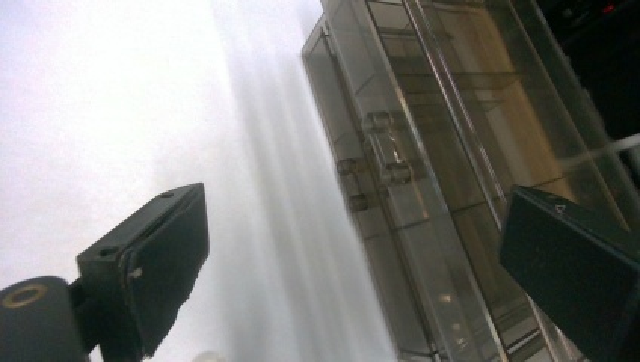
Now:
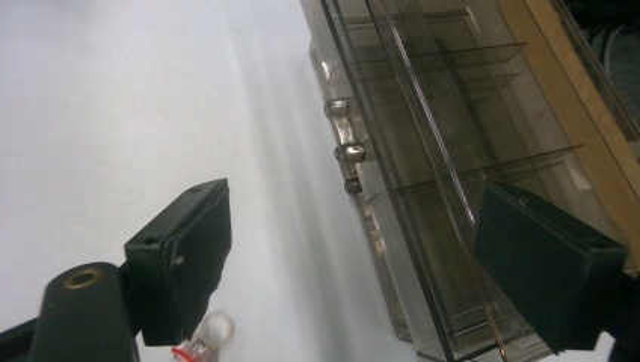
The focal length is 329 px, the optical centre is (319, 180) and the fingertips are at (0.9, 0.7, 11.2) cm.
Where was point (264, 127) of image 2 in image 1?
[256, 133]
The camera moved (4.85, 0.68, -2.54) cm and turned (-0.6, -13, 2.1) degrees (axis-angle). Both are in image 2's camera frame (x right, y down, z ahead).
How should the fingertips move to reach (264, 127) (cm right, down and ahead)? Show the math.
In image 1: (256, 133)
Lens distortion: small
With the camera's turn undone = (256, 133) rotated by (0.6, 13, -2.1) degrees = (330, 131)
Disparity in x = 330 - 264 = 66 px
Pixels from centre = 330 - 319 = 11 px
Depth = (focal length * move right - pixels from centre * move ahead) / disparity = (329 * 4.85 - 11 * (-2.54)) / 66 = (1595.65 - (-27.94)) / 66 = 1623.59 / 66 = 24.6 cm
Right of the camera = (x - centre x) * depth / focal length = (264 - 319) * 24.6 / 329 = -4.1 cm
Down from the camera = (y - centre y) * depth / focal length = (127 - 180) * 24.6 / 329 = -4.0 cm
Offset = (right, down, depth) - fingertips = (-4.1, -4.0, 24.6) - (0.9, 0.7, 11.2) = (-5.0, -4.7, 13.4) cm
Between the fingers? no
